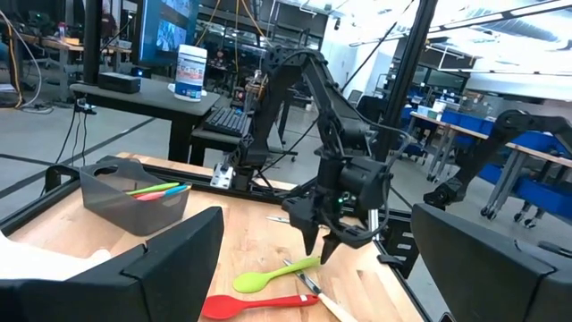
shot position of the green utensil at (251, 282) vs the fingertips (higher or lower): lower
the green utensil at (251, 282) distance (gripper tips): 43.8 cm
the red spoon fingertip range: 38.3 cm
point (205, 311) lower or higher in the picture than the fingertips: lower
